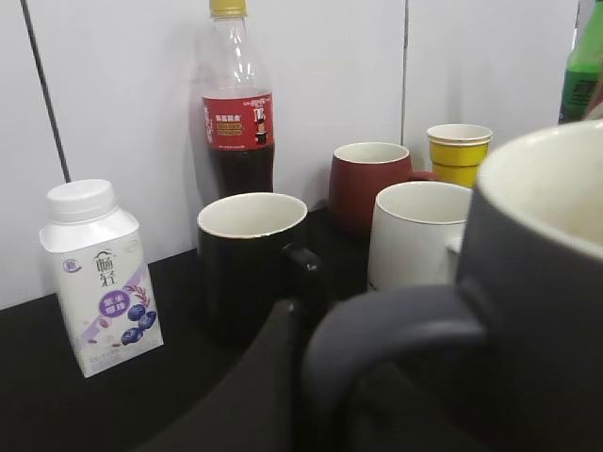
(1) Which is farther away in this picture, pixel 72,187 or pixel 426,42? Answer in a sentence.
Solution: The farther one is pixel 426,42.
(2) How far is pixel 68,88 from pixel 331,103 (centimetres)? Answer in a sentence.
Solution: It's about 27cm.
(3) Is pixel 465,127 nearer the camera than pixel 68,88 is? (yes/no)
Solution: No.
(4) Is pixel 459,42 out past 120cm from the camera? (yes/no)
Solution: No.
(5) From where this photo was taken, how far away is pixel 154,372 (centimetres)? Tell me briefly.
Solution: Somewhere near 31cm.
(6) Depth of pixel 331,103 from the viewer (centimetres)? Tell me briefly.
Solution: Depth: 54cm.
